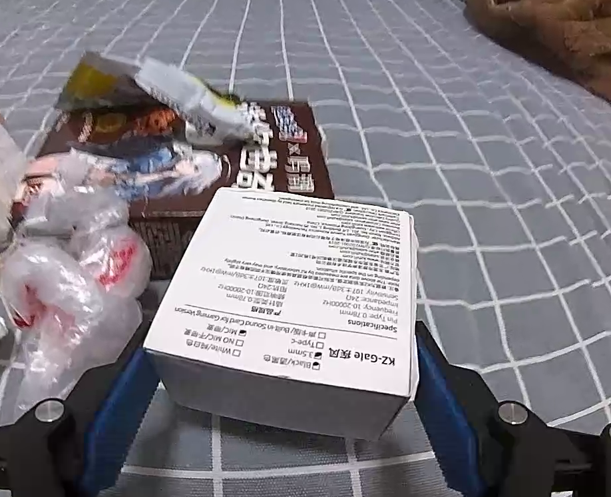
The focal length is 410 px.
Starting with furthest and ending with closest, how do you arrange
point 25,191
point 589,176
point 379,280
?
1. point 589,176
2. point 25,191
3. point 379,280

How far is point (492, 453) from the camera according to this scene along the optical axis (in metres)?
0.066

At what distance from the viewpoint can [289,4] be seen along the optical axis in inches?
21.15

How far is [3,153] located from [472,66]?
18.94 inches

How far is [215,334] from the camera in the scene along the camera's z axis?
100 mm

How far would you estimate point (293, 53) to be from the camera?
1.269 feet

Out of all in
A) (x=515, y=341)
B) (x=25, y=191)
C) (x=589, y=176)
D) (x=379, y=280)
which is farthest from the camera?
(x=589, y=176)

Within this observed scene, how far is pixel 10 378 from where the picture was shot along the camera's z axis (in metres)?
0.139

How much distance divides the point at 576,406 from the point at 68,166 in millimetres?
278

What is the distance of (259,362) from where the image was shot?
96 millimetres

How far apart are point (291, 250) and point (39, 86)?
0.341 metres

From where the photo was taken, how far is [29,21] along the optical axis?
1.488 ft

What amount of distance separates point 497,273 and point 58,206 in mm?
226

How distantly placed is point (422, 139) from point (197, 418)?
249 millimetres

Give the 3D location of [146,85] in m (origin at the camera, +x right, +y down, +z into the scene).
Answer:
(-0.072, -0.074, 0.166)

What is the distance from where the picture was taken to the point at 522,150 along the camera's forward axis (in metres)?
0.310

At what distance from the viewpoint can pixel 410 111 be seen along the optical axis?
325mm

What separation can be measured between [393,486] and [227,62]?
364 millimetres

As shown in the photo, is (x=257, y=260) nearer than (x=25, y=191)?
Yes

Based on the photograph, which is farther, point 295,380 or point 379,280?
point 379,280

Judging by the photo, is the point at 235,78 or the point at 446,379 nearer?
the point at 446,379

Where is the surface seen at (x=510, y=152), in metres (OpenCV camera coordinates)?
(0.172, -0.078, 0.305)

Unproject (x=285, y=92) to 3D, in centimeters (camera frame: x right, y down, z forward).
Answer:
(-1.6, -12.7, 31.9)
